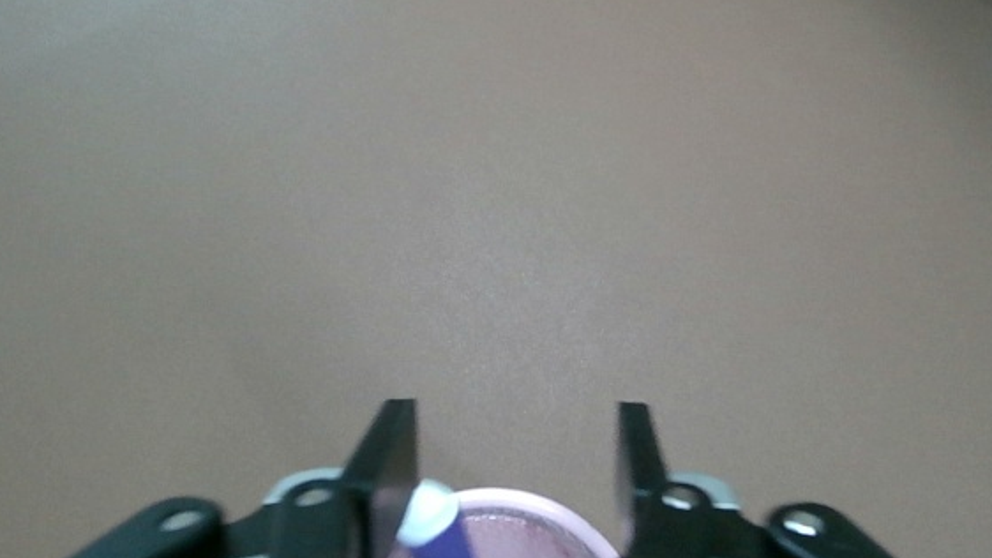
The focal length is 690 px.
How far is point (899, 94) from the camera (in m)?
0.38
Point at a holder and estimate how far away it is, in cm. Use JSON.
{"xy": [556, 514], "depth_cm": 26.4}
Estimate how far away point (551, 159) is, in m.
0.34
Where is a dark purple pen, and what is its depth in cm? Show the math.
Pixel: (443, 553)
Edges: (408, 552), (465, 535)
Size in the image = √((465 − 408)² + (552 − 535)²) = 59 px
Actual size ≈ 2.0 cm
Distance from the camera = focal length × actual size ÷ size in the image = 690 × 2.0 ÷ 59 = 23.4 cm
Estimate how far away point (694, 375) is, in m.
0.30
